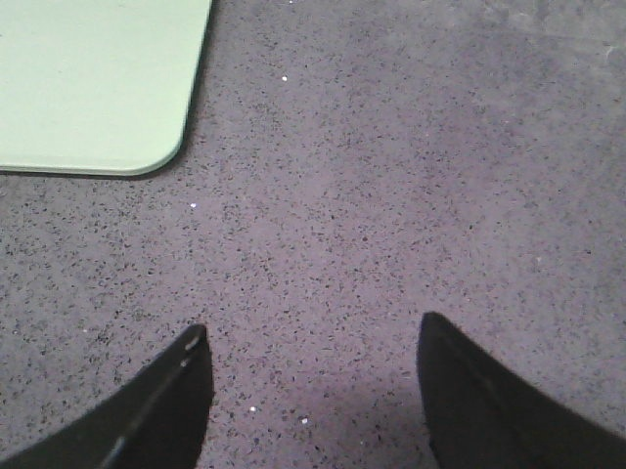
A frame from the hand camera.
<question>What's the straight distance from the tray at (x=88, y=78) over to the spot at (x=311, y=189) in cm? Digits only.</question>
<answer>20.4</answer>
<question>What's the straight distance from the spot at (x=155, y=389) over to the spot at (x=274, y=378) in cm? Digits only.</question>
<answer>18.8</answer>
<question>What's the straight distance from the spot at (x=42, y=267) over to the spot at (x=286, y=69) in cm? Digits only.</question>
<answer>23.8</answer>
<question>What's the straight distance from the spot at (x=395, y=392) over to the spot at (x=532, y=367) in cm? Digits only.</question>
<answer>8.0</answer>
